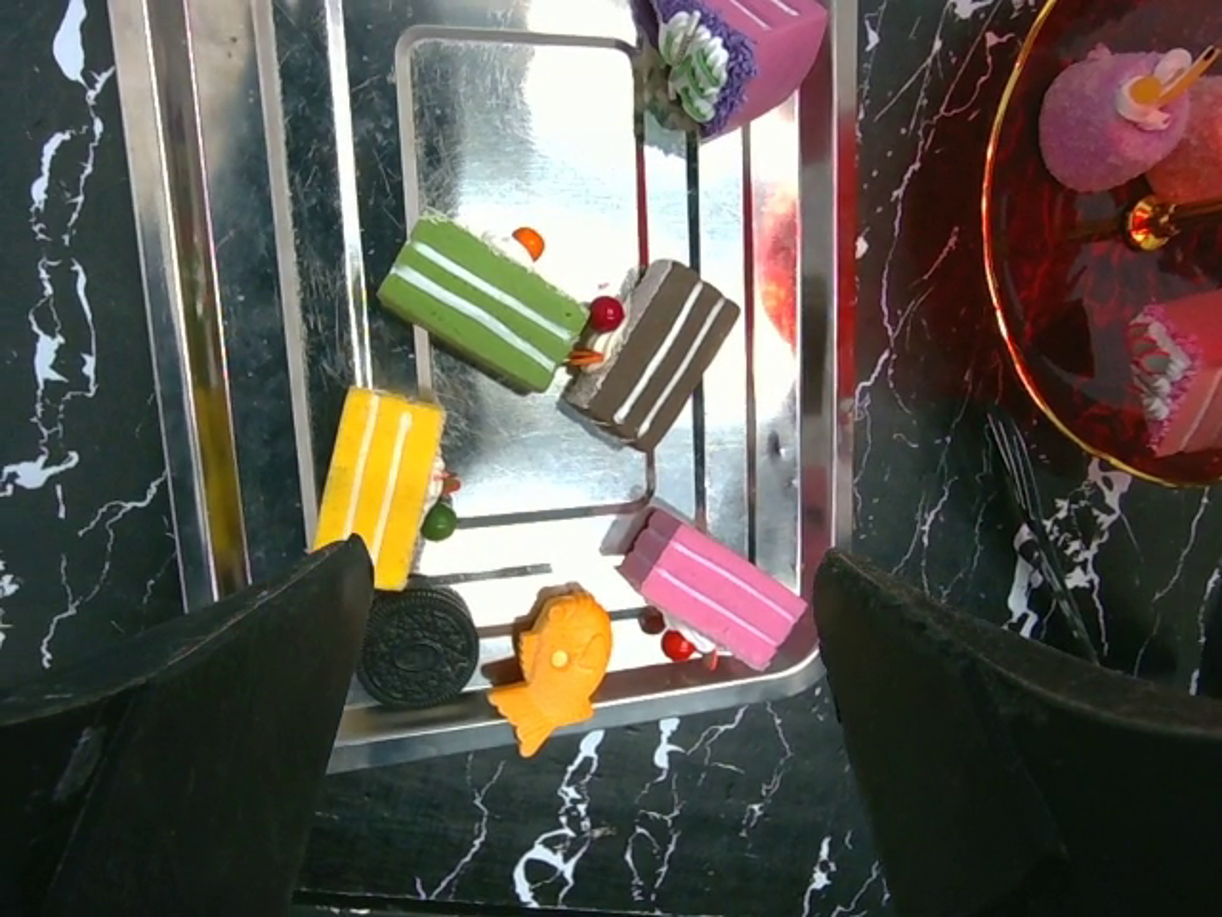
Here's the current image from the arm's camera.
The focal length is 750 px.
1. Which lateral direction should the yellow block @ (388, 444) be displaced in so that it is horizontally centred in the frame, the camera remaining stationary?
right
2. Estimate the width of the pink block sweet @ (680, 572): is it above 1 cm? Yes or no?
yes
3. Pretend the robot grabs the pink block sweet and brings it to the silver tray @ (294, 125). Does the gripper carry it left or right in the frame?
left
4. Vertical direction only, in the image: which way is the pink block sweet from the silver tray @ (294, 125), up or down?
down
5. Relative to the photo, should the silver tray @ (294, 125) be pushed down or up so it arrives at the yellow block @ (388, 444)?
down
